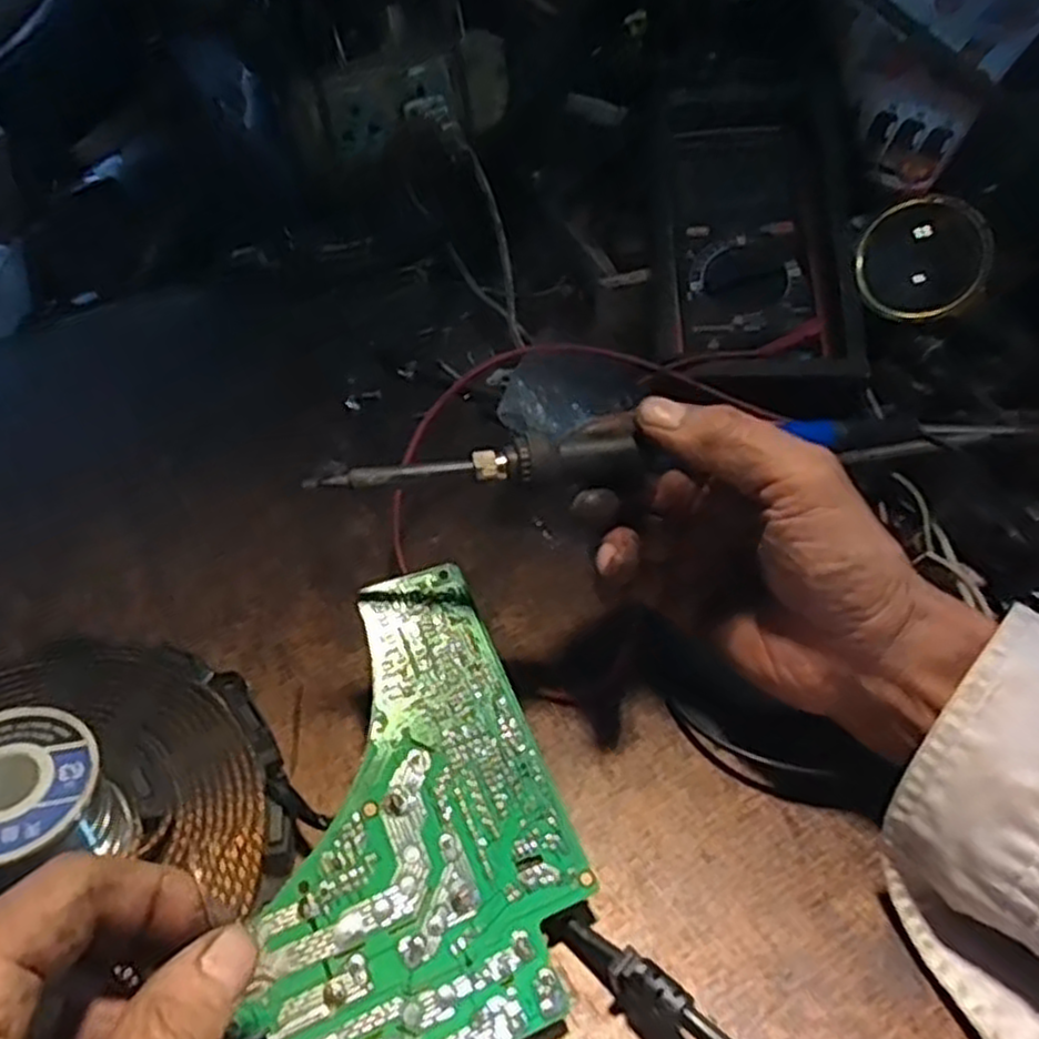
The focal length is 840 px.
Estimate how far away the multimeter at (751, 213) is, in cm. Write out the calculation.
Edge pixels: (812, 83), (812, 362)
True span ≈ 16.2 cm
Span in pixels = 362 - 83 = 279 px
Distance from the camera = focal length × true span / span in pixels = 840 × 16.2 / 279 = 48.8 cm
